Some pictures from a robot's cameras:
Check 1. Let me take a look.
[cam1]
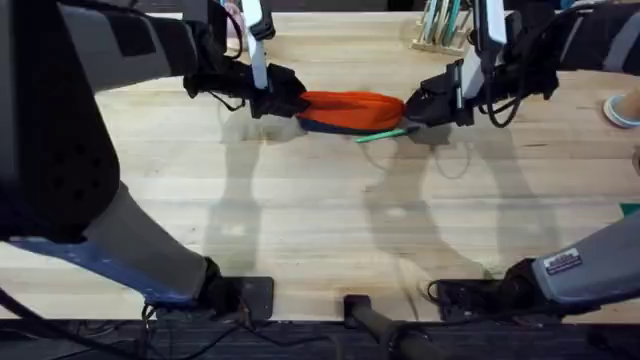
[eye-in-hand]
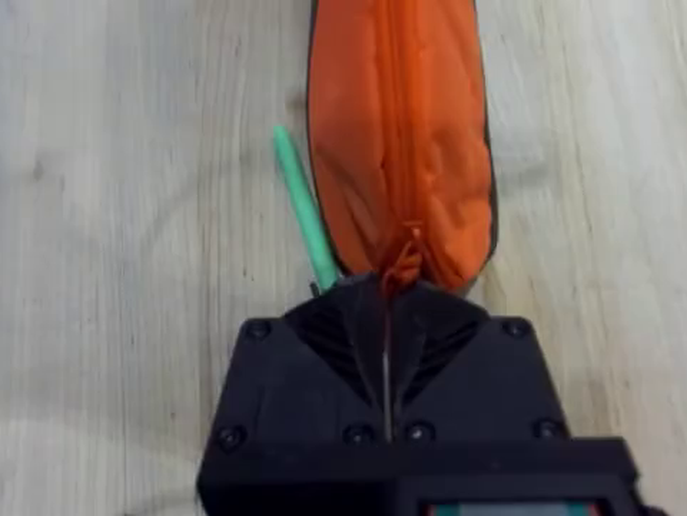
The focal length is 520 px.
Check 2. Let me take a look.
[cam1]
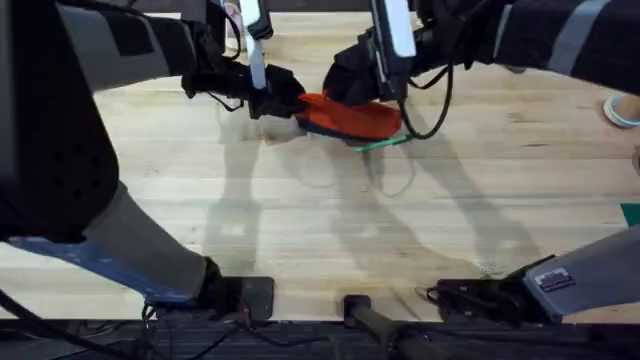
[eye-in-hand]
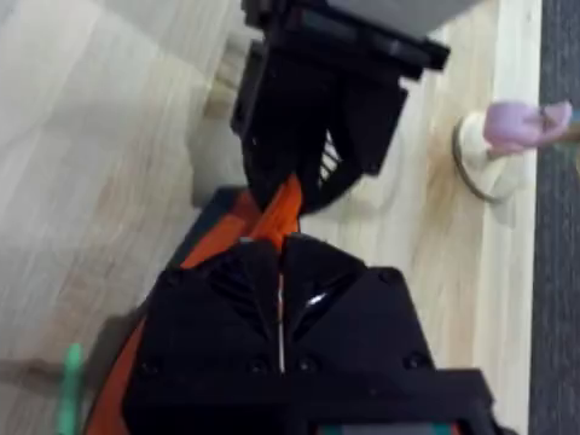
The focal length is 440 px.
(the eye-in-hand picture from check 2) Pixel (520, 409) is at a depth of 45cm.
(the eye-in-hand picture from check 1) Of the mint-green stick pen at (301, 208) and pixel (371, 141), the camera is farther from the mint-green stick pen at (301, 208).
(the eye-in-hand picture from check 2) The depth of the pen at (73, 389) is 26cm.
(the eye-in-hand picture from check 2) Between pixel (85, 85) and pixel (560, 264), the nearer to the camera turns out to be pixel (85, 85).
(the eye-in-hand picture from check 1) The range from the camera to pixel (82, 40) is 28cm.
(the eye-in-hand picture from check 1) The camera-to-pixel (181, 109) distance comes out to 27cm.
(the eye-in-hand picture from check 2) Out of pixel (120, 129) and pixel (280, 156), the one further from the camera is pixel (120, 129).
